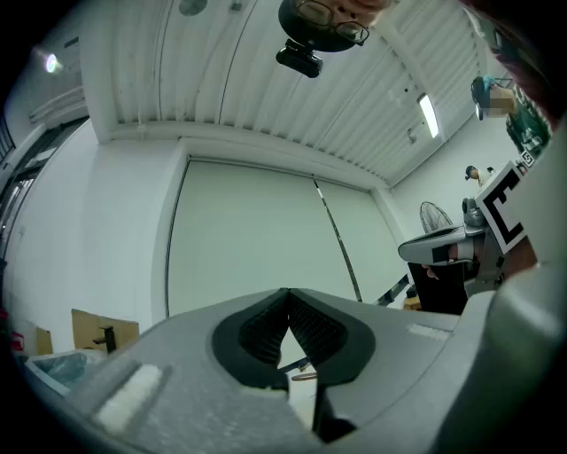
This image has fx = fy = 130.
pixel (400, 184) camera depth (cm) = 308
pixel (346, 166) depth from viewpoint (cm) = 229
pixel (225, 228) depth (cm) = 108
depth to pixel (407, 264) (cm) = 221
pixel (399, 185) distance to camera (cm) = 312
line length pixel (346, 166) to pixel (399, 185) (cm) = 231
